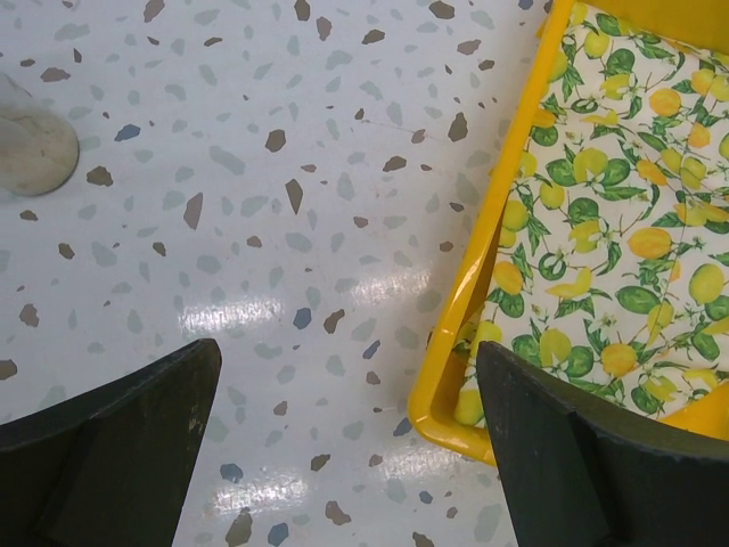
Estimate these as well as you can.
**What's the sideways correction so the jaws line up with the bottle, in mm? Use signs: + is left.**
212

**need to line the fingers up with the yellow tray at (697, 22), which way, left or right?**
right

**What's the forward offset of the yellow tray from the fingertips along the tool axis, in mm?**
287

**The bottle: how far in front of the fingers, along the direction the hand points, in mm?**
182

